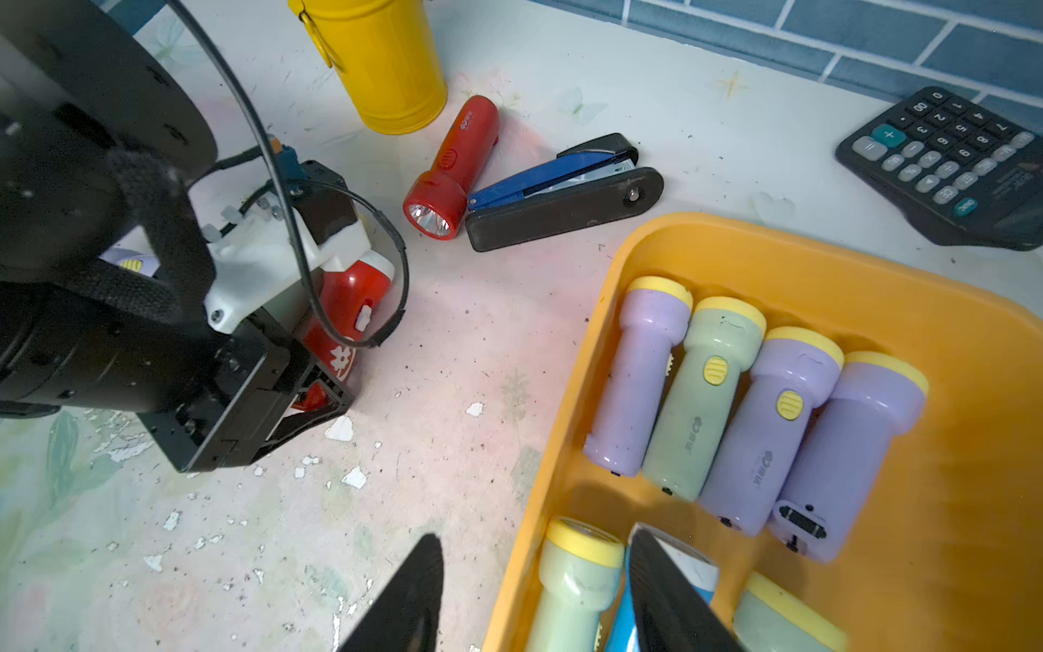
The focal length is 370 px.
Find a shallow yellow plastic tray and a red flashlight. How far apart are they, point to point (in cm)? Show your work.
Shallow yellow plastic tray: at (932, 580), depth ≈ 21.8 cm
Red flashlight: at (436, 200), depth ≈ 28.5 cm
Gap across the image ≈ 39.0 cm
Depth gap = 28.5 - 21.8 = 6.7 cm
Distance = sqrt(gap across the image^2 + depth gap^2) = sqrt(39.0^2 + 6.7^2) = 39.6 cm
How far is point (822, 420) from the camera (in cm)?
22.8
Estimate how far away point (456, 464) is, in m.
0.264
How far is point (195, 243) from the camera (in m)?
0.134
